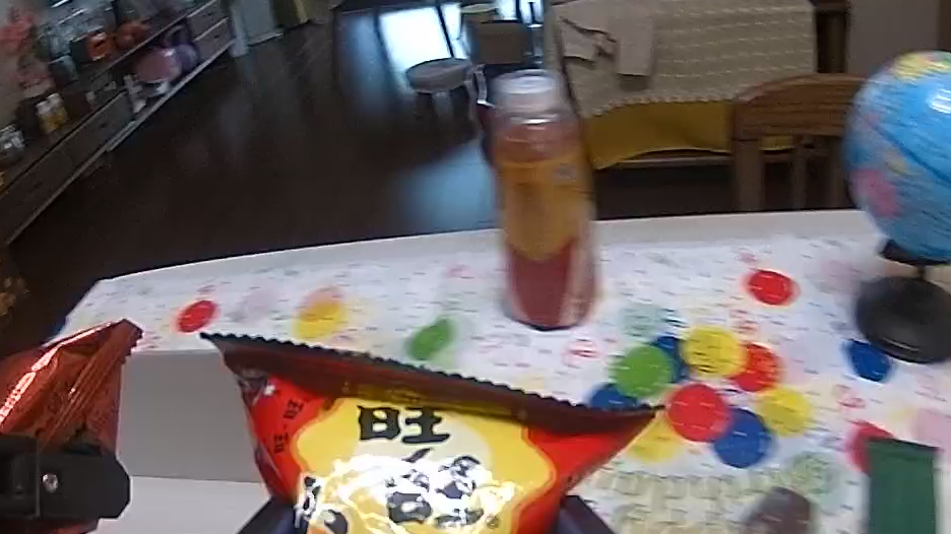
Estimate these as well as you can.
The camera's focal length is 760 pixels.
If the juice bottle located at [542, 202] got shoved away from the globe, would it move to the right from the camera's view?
No.
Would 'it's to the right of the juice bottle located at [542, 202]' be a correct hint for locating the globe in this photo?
Yes.
